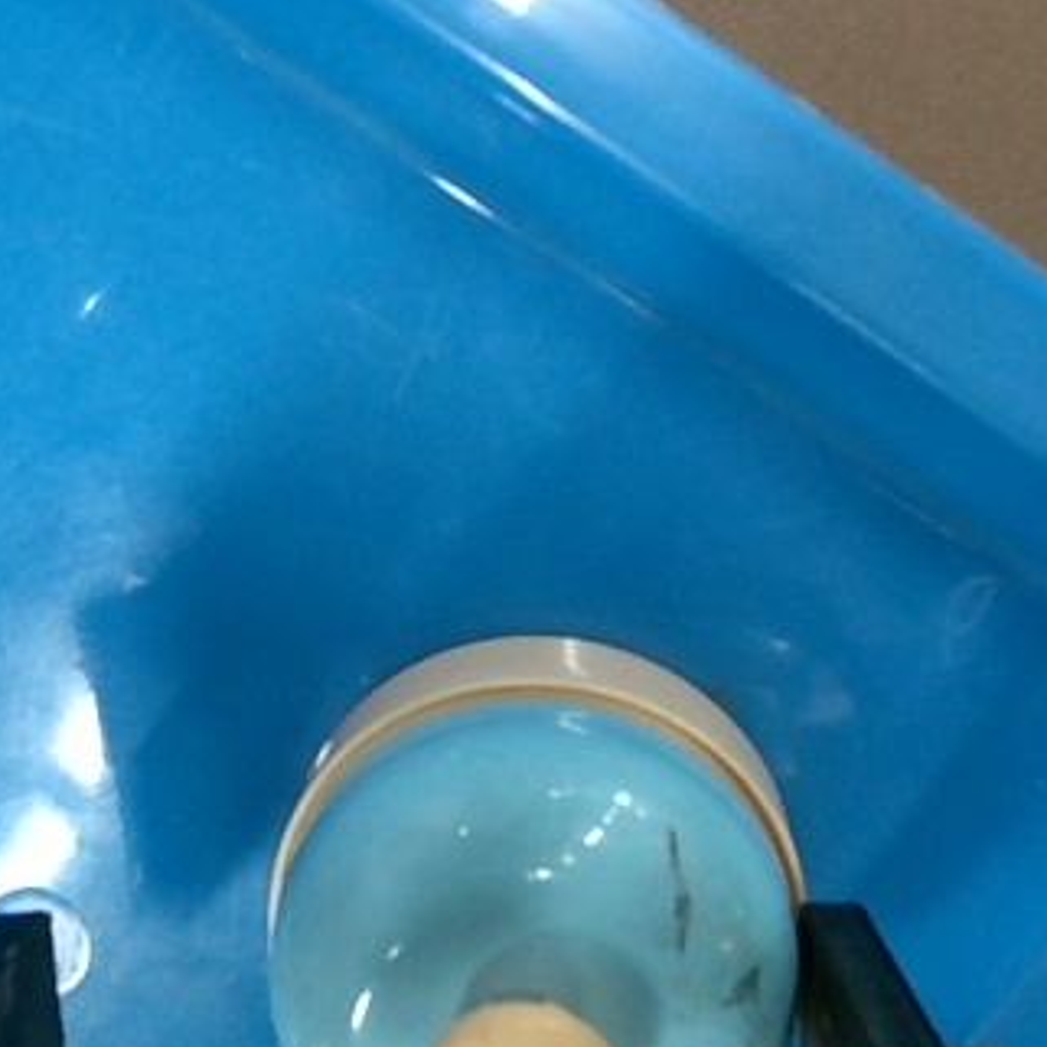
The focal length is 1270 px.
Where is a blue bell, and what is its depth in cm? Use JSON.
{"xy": [533, 918], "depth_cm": 12.6}
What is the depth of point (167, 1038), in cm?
17.1
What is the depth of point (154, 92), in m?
0.15
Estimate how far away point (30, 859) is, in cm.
16.6
